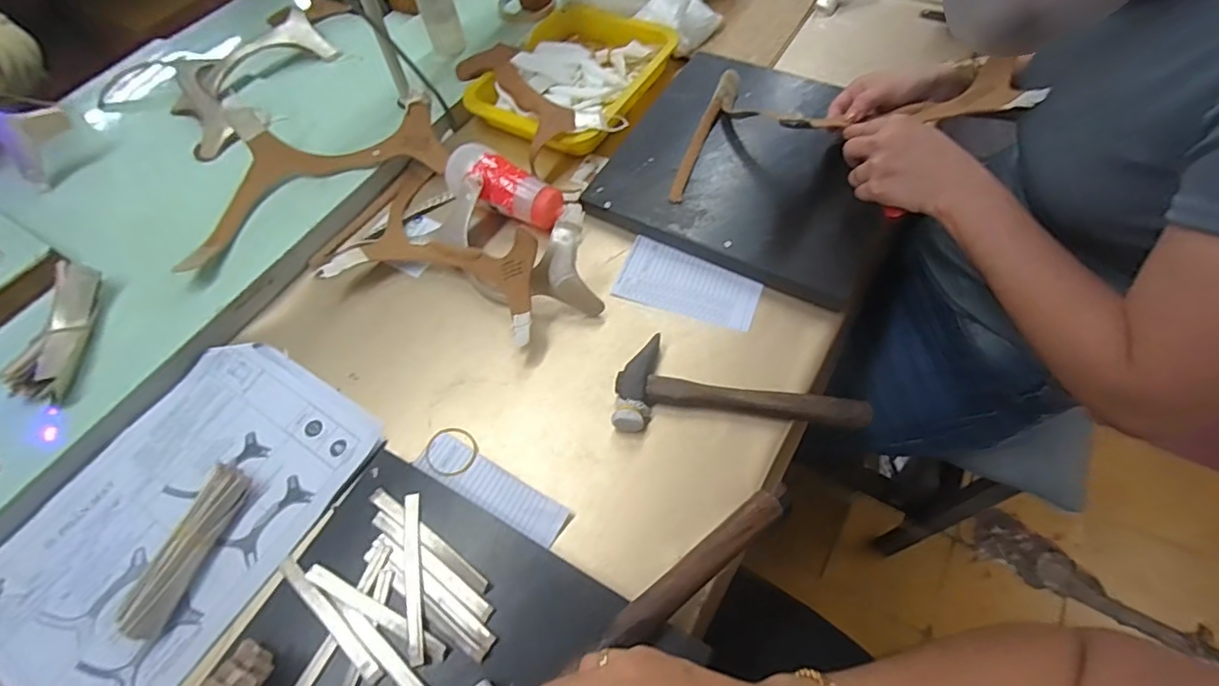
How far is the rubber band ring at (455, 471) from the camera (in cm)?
48.3
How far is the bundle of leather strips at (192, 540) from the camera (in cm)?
44.3
